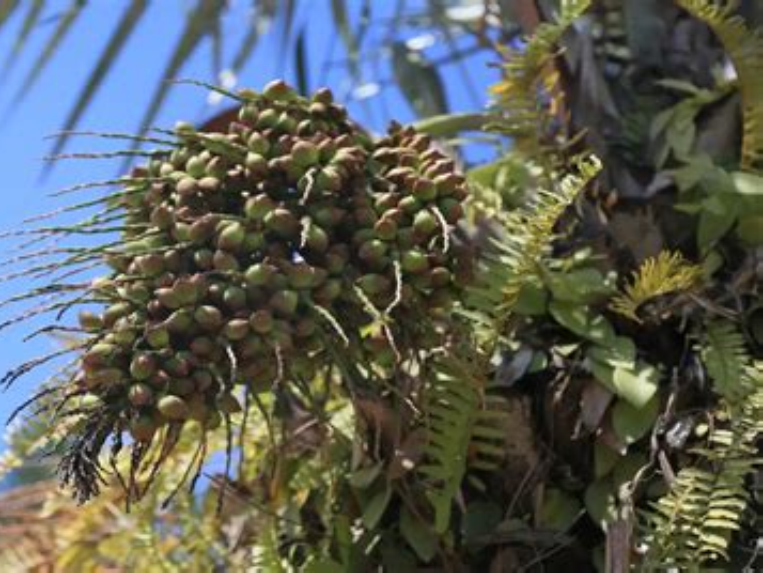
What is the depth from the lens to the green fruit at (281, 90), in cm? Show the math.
Opposite edges: (262, 91), (295, 92)
Real span across the line of sight ~ 3.5 cm
Span in the image = sqrt((295 - 262)**2 + (92 - 91)**2) = 33 px
Focal length ~ 1900 px
Distance from the camera = focal length * real span / span in the image = 1900 * 3.5 / 33 = 201.5 cm
